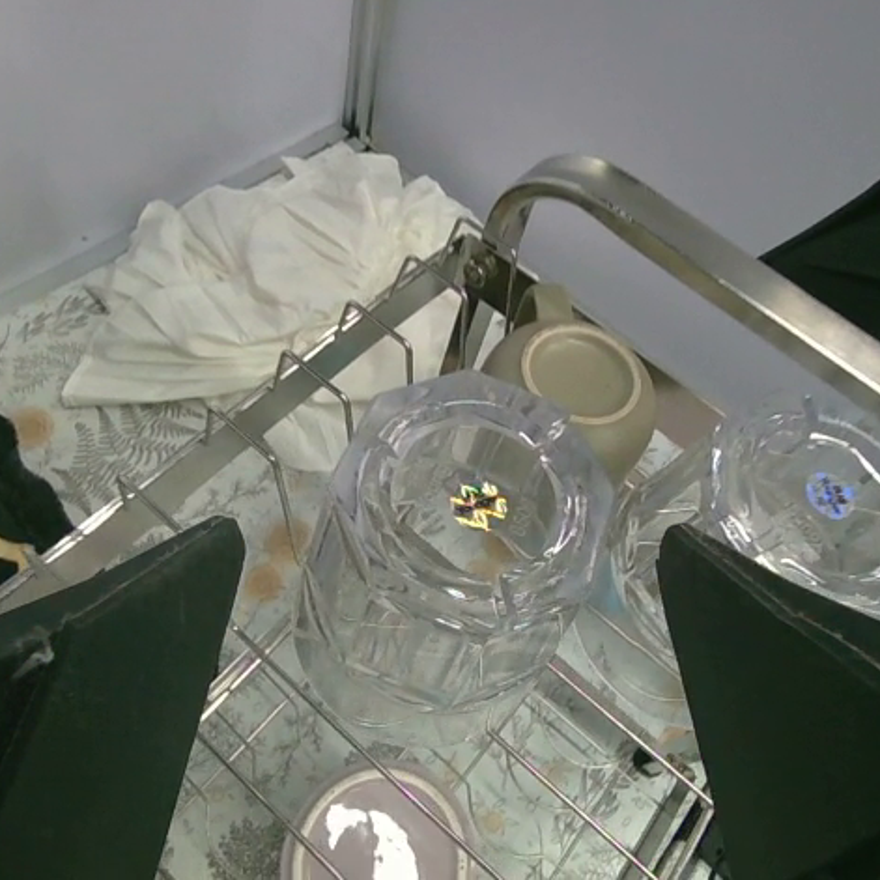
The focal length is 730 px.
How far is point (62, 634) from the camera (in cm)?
8.5
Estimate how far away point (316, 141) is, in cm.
85.9
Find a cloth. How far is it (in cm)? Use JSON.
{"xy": [236, 277], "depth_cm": 64.9}
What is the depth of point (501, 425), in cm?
17.6
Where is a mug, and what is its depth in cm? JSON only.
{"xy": [559, 357], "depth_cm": 23.8}
